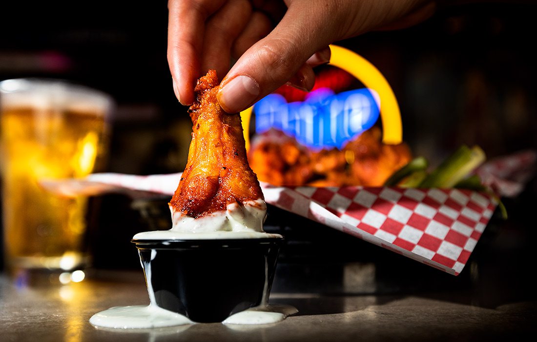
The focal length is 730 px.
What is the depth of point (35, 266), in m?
0.567
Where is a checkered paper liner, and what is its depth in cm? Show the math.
Pixel: (379, 209)
Opposite edges: (56, 186), (517, 193)
Size in pixels = √((517 - 56)² + (193 - 186)²) = 461 px
Actual size ≈ 25.6 cm
Depth = focal length · actual size / size in pixels = 730 · 25.6 / 461 = 40.5 cm
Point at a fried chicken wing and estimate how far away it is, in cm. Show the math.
Pixel: (215, 158)
Opposite edges: (214, 71), (215, 210)
Size in pixels = √((215 - 214)² + (210 - 71)²) = 139 px
Actual size ≈ 6.8 cm
Depth = focal length · actual size / size in pixels = 730 · 6.8 / 139 = 35.7 cm
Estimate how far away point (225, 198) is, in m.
0.342
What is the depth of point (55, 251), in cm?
56.9
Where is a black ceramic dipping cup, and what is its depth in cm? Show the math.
Pixel: (209, 274)
Opposite edges: (146, 276), (274, 273)
Size in pixels = √((274 - 146)² + (276 - 273)²) = 128 px
Actual size ≈ 5.8 cm
Depth = focal length · actual size / size in pixels = 730 · 5.8 / 128 = 33.1 cm
